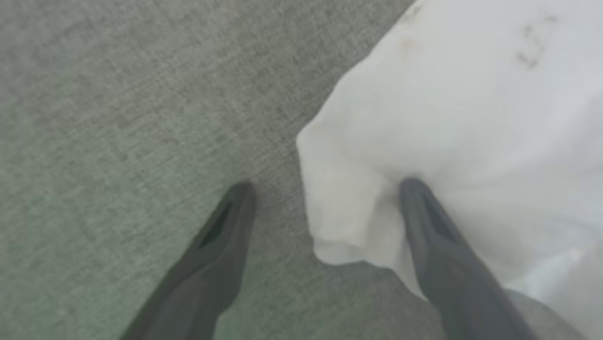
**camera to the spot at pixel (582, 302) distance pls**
Roughly 9.4 cm from the viewpoint.

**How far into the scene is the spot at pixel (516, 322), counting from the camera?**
6.0 cm.

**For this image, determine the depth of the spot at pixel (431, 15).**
That's 9.1 cm.

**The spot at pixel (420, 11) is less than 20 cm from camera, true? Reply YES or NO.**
YES.

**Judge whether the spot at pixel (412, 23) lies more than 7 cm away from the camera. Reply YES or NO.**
YES.

